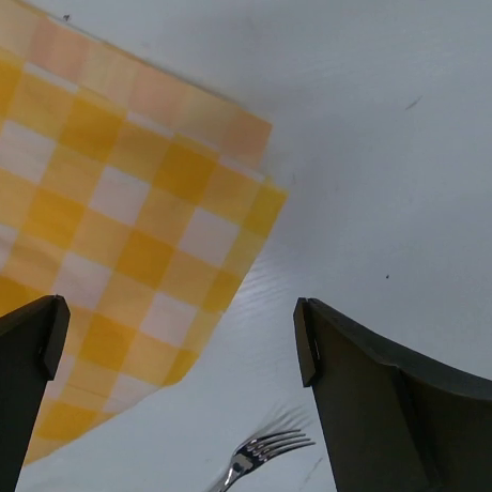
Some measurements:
If this image were split down the middle into two tiles, which tile would lack the part of the fabric at (x=26, y=163), right or left?
Answer:
right
Once the photo is flipped top to bottom, which side of the frame holds the fabric at (x=26, y=163), right or left?
Answer:
left
